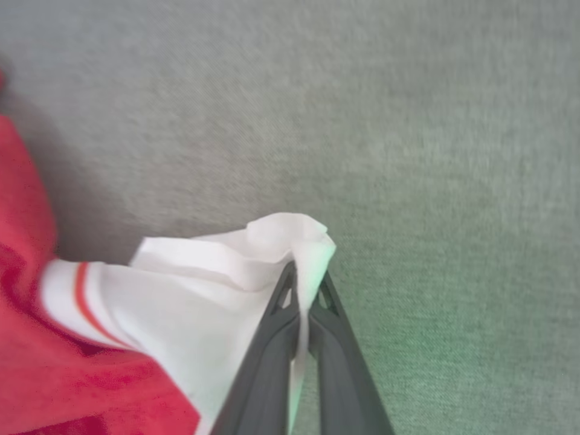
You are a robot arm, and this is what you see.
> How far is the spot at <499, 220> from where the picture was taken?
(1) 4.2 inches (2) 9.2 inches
1
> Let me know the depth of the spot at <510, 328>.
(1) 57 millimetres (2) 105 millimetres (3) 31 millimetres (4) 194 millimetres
2
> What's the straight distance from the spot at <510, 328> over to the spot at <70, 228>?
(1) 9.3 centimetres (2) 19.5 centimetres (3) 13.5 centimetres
2
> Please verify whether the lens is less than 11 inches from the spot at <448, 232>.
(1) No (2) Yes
2
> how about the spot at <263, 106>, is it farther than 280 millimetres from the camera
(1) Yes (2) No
2
